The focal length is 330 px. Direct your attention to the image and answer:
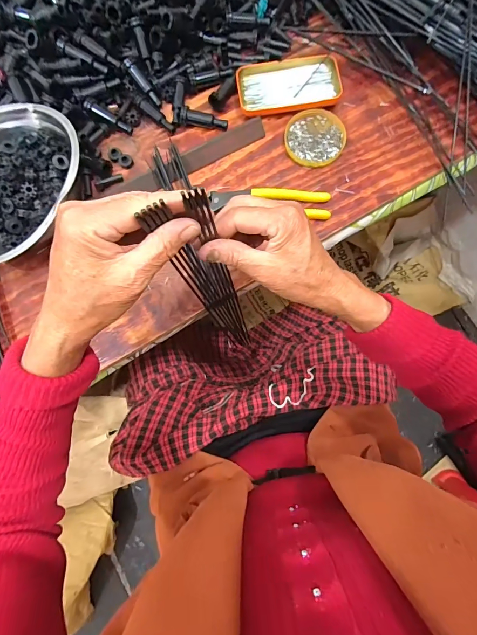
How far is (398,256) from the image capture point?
113.2cm

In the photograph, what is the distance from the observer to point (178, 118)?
46.9cm

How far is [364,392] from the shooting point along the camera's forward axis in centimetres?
53.6

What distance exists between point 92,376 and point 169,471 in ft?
0.960

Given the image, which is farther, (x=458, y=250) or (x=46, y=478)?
(x=458, y=250)

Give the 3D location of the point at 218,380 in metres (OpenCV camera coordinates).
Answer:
(-0.037, 0.115, 0.600)

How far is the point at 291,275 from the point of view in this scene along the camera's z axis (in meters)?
0.276

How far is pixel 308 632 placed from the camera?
0.538 feet

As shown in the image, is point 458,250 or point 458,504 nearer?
point 458,504

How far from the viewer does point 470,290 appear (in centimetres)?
109.2

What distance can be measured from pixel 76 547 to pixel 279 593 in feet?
3.121

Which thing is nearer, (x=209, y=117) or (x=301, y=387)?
(x=209, y=117)

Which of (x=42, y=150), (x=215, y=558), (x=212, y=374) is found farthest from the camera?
(x=212, y=374)

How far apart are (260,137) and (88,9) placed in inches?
11.58

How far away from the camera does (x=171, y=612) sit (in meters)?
0.166

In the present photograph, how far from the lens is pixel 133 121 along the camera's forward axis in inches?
18.95

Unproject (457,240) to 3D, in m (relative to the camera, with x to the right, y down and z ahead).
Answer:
(0.703, -0.248, 1.055)

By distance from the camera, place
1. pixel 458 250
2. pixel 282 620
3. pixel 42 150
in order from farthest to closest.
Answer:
pixel 458 250 → pixel 42 150 → pixel 282 620

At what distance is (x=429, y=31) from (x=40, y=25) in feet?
1.744

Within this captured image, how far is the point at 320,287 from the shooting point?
283mm

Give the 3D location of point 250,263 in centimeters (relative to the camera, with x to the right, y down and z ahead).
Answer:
(1.0, -4.6, 27.9)

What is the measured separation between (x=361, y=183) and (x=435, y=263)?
2.663 feet

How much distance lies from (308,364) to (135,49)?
55.4 centimetres
